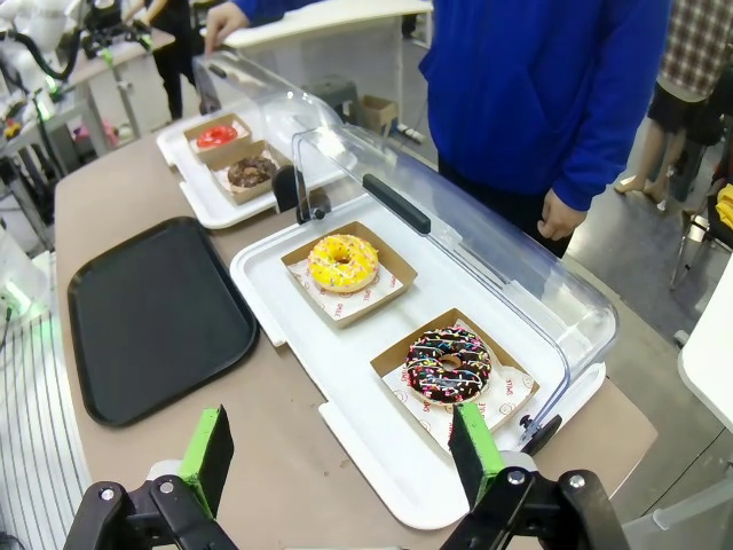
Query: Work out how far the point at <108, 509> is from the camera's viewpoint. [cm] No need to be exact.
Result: The depth is 7 cm.
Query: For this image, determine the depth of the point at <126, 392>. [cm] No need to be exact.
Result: The depth is 46 cm.
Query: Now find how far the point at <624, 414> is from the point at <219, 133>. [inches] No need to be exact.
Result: My estimate is 35 in.
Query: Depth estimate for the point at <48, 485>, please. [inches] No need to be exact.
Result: About 19 in.
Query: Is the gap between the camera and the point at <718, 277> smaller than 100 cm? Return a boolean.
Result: False
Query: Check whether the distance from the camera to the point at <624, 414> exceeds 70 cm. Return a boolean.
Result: False
